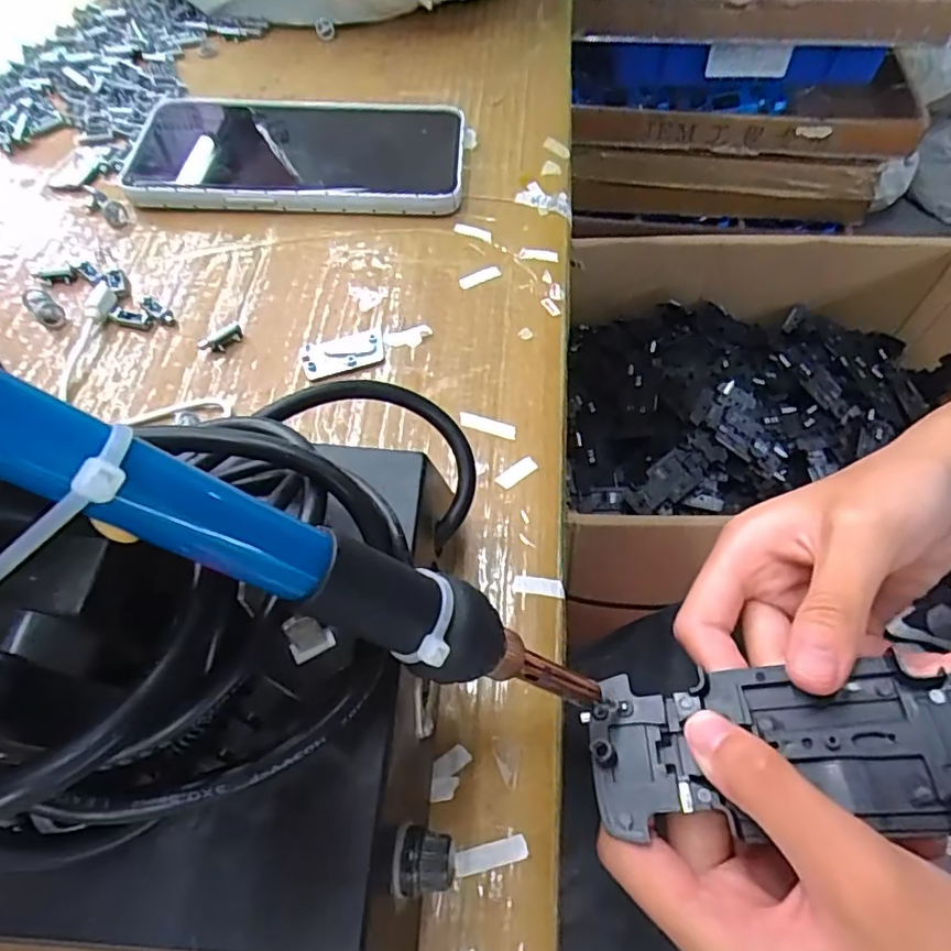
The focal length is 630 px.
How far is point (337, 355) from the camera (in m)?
0.262
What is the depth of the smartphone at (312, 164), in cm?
32.6
